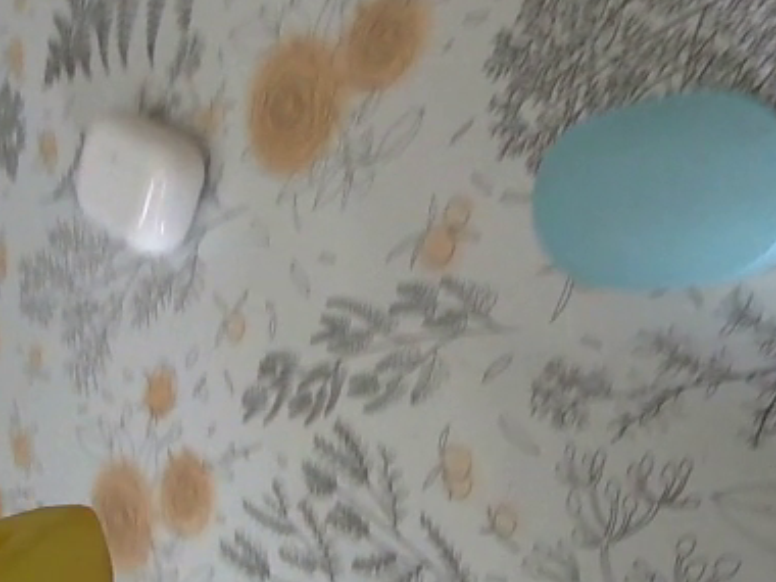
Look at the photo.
For the fingertips to be even with the white charging case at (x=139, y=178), the arm must advance 191 millimetres.
The white charging case lies to the gripper's left.
